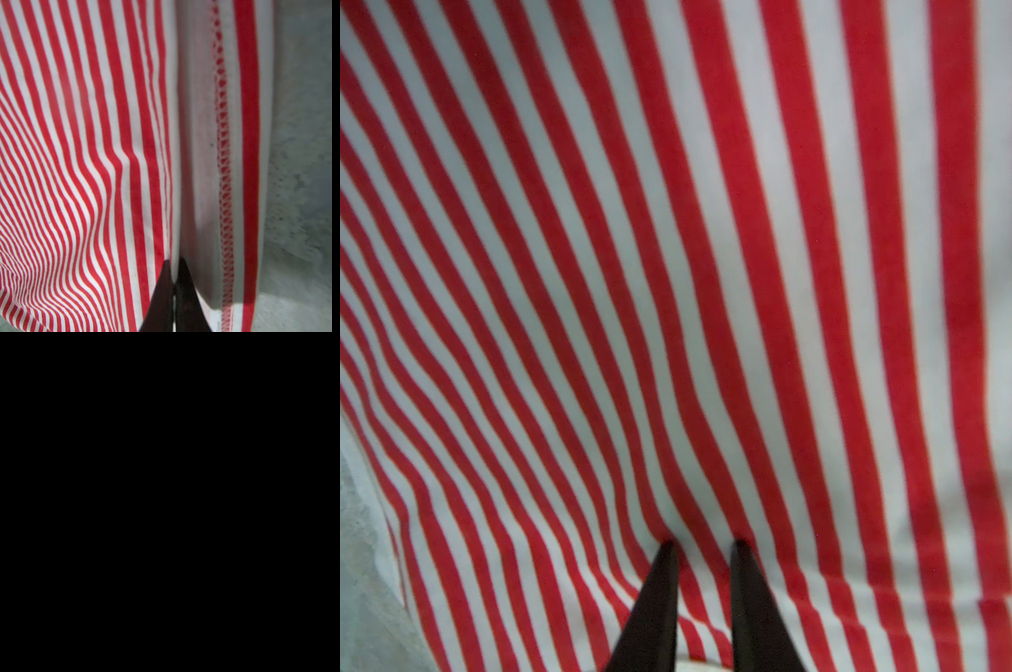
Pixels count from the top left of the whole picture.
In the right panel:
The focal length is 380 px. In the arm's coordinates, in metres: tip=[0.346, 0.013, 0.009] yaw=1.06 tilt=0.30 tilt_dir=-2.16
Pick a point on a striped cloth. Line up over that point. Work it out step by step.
Striped cloth: at (748, 292)
Where the gripper would land: (698, 548)
Gap right in the picture: about 0.009 m
Gap up in the picture: about 0.064 m
Picture right, in the arm's axes = (cos(yaw), sin(yaw)) = (cos(1.06), sin(1.06)) = (0.489, 0.872)
Picture up, in the arm's axes = (-sin(yaw), cos(yaw)) = (-0.872, 0.489)
Move = gap right * picture right + gap up * picture up = 0.009 * (0.489, 0.872) + 0.064 * (-0.872, 0.489) = (-0.051, 0.039) m
New position = tip + move = (0.346, 0.013) + (-0.051, 0.039) = (0.295, 0.052) m
Length of the move = sqrt((-0.051)^2 + 0.039^2) = 0.064 m
Lined up before moving (within 0.02 m)? 0.064 >= 0.02, so no
